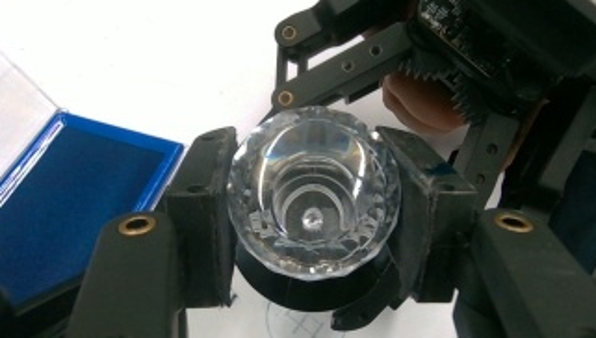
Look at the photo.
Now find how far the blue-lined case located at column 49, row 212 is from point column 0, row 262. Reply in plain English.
The direct distance between point column 0, row 262 and the blue-lined case located at column 49, row 212 works out to 3.1cm.

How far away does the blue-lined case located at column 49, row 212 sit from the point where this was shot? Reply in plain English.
The distance from the camera to the blue-lined case located at column 49, row 212 is 20.2cm.

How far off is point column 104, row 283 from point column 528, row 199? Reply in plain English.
Straight-line distance, point column 528, row 199 to point column 104, row 283: 12.4cm.

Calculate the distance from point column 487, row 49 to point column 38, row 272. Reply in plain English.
The distance separating point column 487, row 49 and point column 38, row 272 is roughly 21.0cm.

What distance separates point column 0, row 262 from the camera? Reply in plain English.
Along the camera's viewing axis, point column 0, row 262 is 18.6cm out.

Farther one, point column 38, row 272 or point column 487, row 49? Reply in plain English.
Looking at point column 38, row 272 and point column 487, row 49, the one further back is point column 38, row 272.

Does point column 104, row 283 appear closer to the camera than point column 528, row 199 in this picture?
yes

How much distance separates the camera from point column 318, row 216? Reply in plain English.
In this image, the depth of point column 318, row 216 is roughly 9.4cm.

